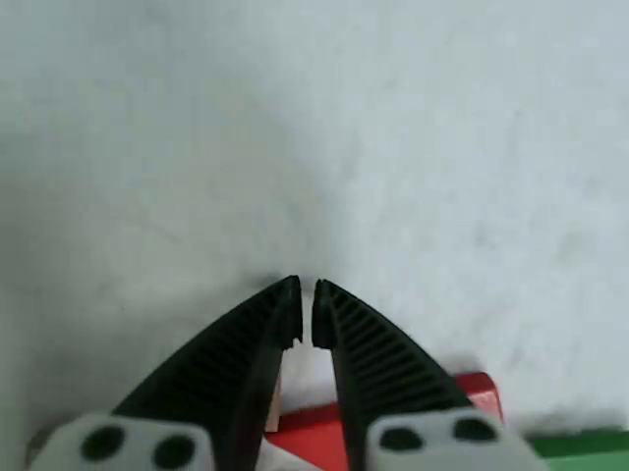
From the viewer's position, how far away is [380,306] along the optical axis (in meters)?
0.142

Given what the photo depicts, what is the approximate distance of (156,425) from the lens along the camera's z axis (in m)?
0.078

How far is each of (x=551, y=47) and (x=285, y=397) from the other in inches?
5.33

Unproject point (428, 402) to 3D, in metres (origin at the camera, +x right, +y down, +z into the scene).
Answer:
(0.020, 0.032, 0.086)

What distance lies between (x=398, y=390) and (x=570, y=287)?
0.272 feet

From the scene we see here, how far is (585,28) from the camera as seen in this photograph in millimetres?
126

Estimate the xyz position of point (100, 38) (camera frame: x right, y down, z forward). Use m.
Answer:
(-0.062, -0.055, 0.124)

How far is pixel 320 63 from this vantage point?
12.7 cm

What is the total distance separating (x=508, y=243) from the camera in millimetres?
138

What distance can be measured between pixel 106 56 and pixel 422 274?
0.368 feet

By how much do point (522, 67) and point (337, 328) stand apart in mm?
91

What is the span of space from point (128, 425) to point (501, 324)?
11.3 centimetres

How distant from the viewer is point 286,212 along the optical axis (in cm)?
13.5

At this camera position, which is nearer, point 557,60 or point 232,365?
point 232,365

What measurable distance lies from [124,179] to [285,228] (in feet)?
0.163

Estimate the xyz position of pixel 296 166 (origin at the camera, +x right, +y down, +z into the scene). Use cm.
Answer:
(-0.8, -2.1, 13.2)

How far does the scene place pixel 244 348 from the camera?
0.333 feet

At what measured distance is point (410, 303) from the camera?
0.142m

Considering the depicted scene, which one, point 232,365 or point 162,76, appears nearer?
point 232,365

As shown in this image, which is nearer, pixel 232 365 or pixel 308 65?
pixel 232 365

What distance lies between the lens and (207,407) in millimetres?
85
